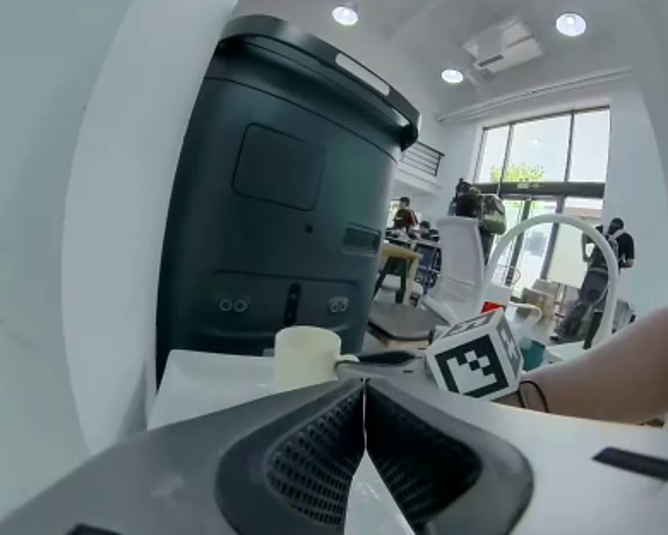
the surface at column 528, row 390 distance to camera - 0.6 ft
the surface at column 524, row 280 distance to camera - 15.1 ft
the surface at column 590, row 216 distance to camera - 11.1 ft
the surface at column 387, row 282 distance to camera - 5.3 ft
